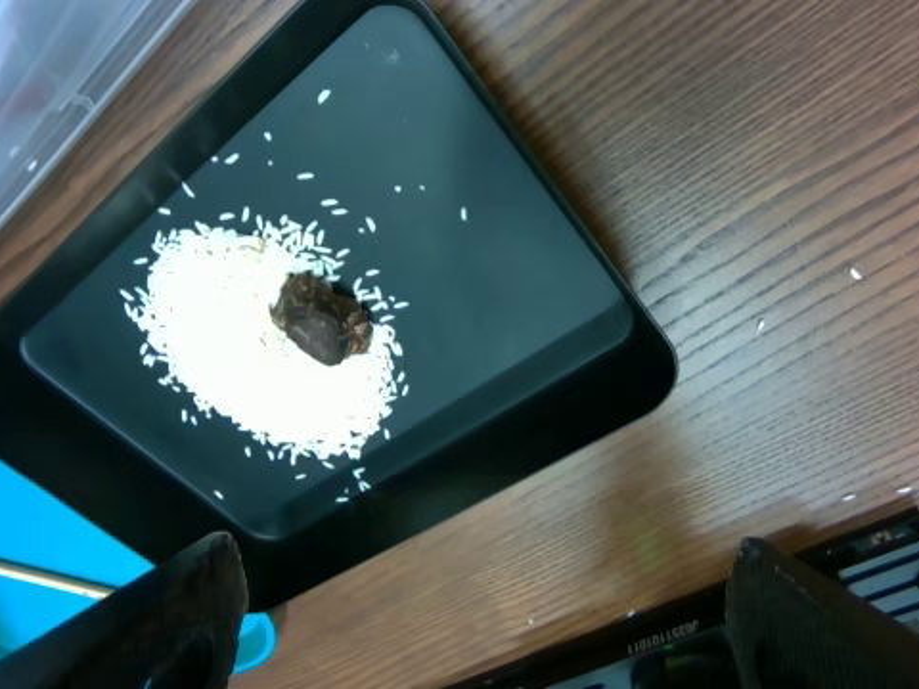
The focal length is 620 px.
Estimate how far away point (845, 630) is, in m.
0.065
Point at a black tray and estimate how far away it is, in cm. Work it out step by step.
Pixel: (537, 351)
Endpoints: (139, 166), (474, 500)
Span in the image = √((474 - 139)² + (500 - 166)²) = 473 px
Real span ≈ 20.0 cm
Depth = focal length · real span / span in the image = 620 · 20.0 / 473 = 26.2 cm
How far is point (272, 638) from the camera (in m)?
0.393
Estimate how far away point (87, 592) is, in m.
0.383
